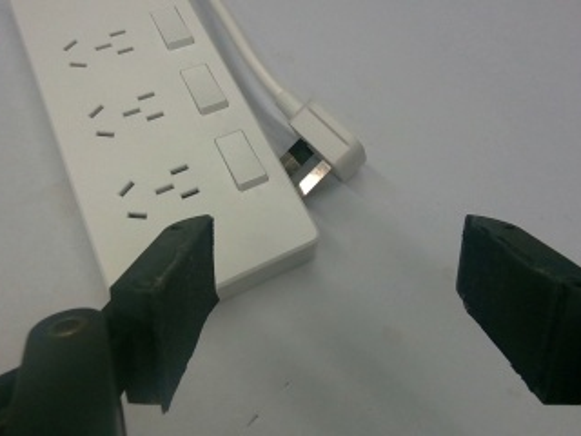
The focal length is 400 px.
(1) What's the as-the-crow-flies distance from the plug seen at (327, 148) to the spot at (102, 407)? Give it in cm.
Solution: 14.2
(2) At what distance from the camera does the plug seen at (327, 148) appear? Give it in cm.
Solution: 17.5
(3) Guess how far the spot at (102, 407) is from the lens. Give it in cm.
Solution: 5.0
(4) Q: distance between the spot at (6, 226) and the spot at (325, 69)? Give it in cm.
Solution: 18.4
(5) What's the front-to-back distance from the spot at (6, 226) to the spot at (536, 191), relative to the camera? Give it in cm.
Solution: 3.1
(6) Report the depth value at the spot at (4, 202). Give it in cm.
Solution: 18.6
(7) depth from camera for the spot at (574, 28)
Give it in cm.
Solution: 26.7
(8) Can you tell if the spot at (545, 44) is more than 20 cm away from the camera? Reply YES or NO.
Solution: YES
